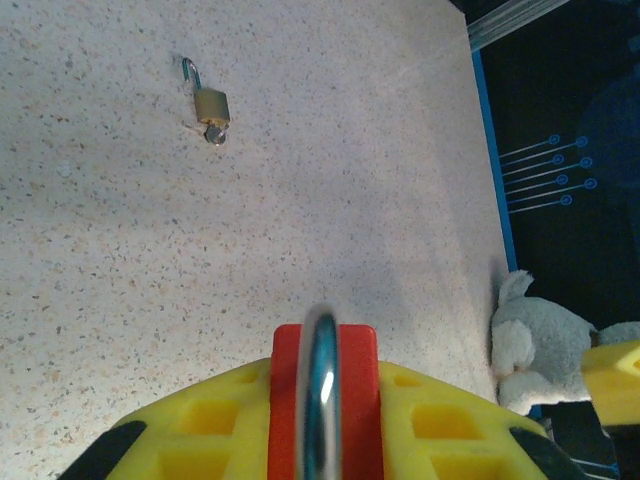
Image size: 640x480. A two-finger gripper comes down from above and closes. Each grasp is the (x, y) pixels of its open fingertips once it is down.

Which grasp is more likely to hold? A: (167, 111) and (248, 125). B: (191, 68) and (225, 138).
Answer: A

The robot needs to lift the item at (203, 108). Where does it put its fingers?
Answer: [[181, 102], [233, 105]]

